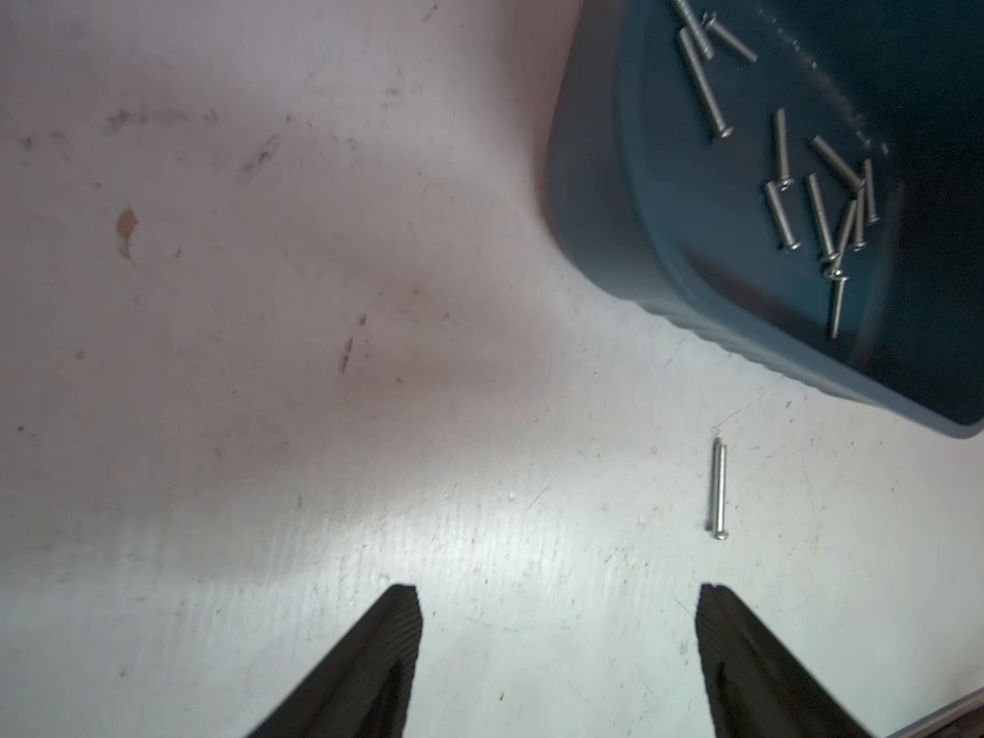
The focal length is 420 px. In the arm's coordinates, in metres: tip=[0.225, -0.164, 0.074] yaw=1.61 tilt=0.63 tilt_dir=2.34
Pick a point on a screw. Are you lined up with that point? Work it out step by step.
Screw: at (723, 129)
Where the gripper would land if lowered vertically: (470, 512)
Error right in the image ≈ 0.110 m
Error up in the image ≈ 0.140 m
Image right, in the arm's axes = (cos(yaw), sin(yaw)) = (cos(1.61), sin(1.61)) = (-0.039, 0.999)
Image up, in the arm's axes = (-sin(yaw), cos(yaw)) = (-0.999, -0.039)
Move = error right * image right + error up * image up = 0.110 * (-0.039, 0.999) + 0.140 * (-0.999, -0.039) = (-0.144, 0.104) m
New position = tip + move = (0.225, -0.164) + (-0.144, 0.104) = (0.081, -0.060) m
Length of the move = sqrt((-0.144)^2 + 0.104^2) = 0.178 m
Lined up (within 0.02 m)? 0.178 >= 0.02, so no
